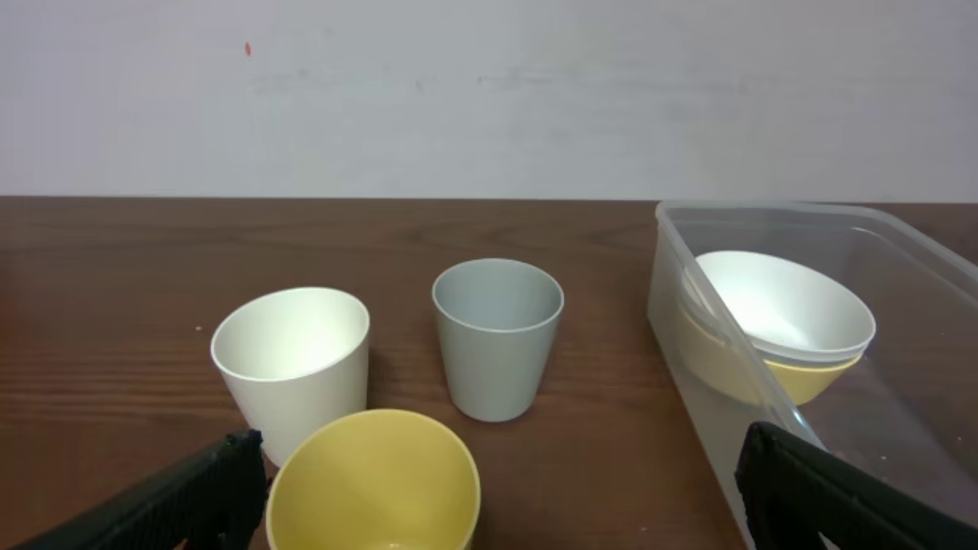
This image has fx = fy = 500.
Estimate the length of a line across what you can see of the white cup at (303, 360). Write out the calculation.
Physical size ~ 7.3 cm
Edge pixels: (235, 400), (368, 323)
Apparent size = sqrt((368 - 235)**2 + (400 - 323)**2) = 154 px
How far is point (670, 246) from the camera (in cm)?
32.1
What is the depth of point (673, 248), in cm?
31.7
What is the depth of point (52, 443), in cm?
28.8
